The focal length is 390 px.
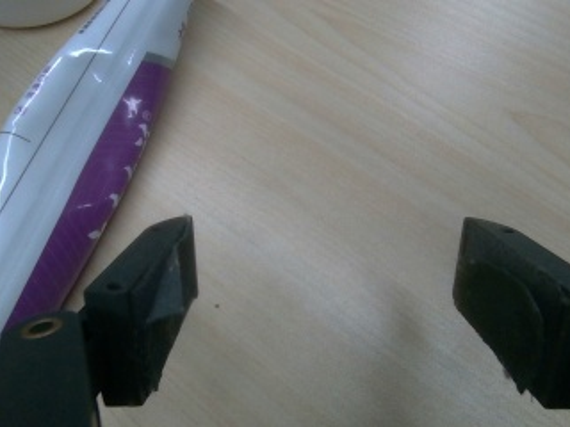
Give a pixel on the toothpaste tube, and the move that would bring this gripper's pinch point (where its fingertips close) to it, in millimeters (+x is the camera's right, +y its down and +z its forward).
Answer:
(47,187), offset (-79, -14, 0)

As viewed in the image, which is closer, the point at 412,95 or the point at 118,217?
the point at 118,217

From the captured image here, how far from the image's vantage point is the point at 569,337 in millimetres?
63

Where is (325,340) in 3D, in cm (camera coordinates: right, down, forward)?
(1.3, 4.0, 12.1)

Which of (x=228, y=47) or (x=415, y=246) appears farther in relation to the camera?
(x=228, y=47)

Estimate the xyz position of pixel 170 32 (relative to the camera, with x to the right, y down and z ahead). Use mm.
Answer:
(-43, -67, 144)

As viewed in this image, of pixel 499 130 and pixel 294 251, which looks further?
pixel 499 130

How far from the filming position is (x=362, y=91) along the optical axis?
0.162 m

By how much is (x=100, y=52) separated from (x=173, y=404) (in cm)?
11.4

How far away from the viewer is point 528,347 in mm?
70

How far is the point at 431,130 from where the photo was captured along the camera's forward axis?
0.155 meters

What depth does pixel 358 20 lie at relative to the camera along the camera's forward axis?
0.181 m

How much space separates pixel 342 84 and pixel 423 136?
4.0 centimetres

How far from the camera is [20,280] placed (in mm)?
102

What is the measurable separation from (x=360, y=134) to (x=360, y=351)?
0.269 feet

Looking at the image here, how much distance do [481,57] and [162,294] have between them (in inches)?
6.76

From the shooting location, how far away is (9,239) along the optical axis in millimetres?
102

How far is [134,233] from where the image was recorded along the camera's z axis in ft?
0.441
